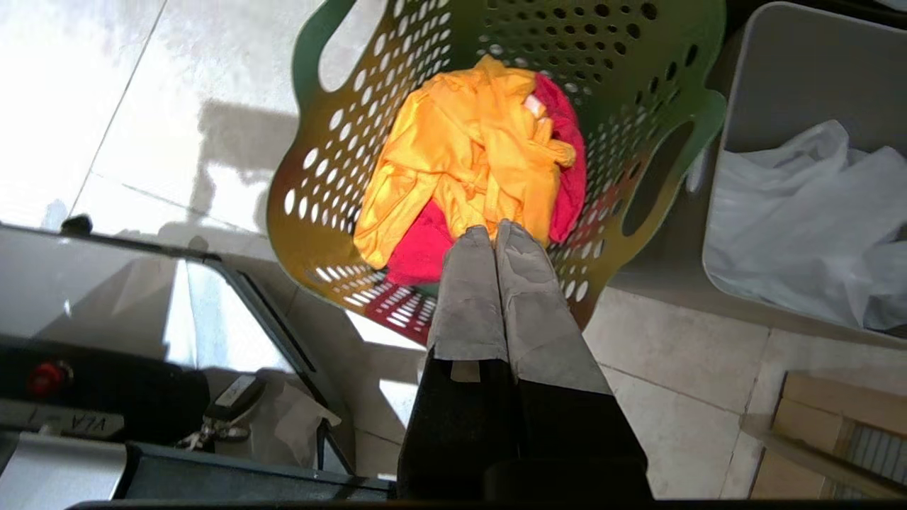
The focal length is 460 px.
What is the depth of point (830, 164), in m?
0.522
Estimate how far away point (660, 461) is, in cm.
67.4
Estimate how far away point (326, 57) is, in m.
0.696
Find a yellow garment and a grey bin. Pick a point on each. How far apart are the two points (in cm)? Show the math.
Yellow garment: at (461, 156), depth ~ 52.4 cm
Grey bin: at (800, 77), depth ~ 44.1 cm
Gap in the image plane ~ 33.5 cm
Depth gap = 52.4 - 44.1 = 8.3 cm
Total distance = sqrt(gap in the image plane**2 + depth gap**2) = sqrt(33.5**2 + 8.3**2) = 34.5 cm
